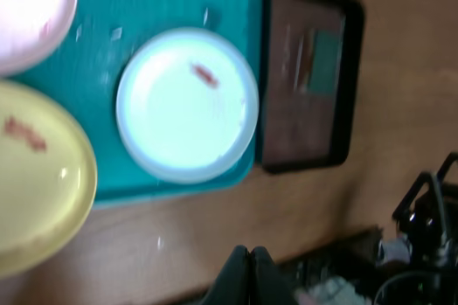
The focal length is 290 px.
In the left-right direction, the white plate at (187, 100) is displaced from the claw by 8.0 cm to the left.
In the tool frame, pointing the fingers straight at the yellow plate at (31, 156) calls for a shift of 22.1 cm to the left and 5.3 cm down.
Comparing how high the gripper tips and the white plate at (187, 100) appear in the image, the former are lower.
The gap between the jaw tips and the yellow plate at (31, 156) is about 29.4 cm.
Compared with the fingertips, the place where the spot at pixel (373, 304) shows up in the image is lower.
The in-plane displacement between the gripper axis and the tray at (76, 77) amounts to 18.4 cm to the left and 1.8 cm up.
